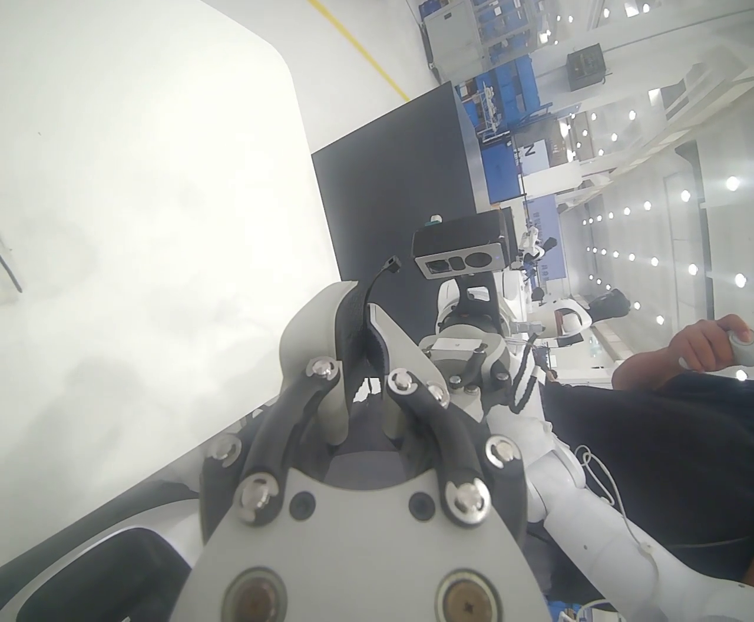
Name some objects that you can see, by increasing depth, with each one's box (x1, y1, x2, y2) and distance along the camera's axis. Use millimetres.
black box: [412, 210, 512, 279]; 187 mm
black box: [566, 44, 606, 91]; 3927 mm
blue storage bin: [419, 0, 441, 20]; 4162 mm
blue storage bin: [481, 142, 521, 204]; 5526 mm

